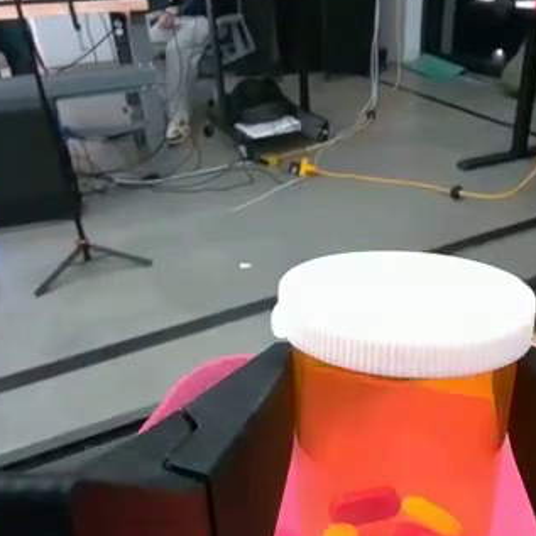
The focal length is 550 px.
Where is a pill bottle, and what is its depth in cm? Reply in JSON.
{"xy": [404, 325], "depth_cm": 8.3}
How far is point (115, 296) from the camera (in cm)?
177.0
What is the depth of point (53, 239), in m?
2.129
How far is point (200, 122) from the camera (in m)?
3.146
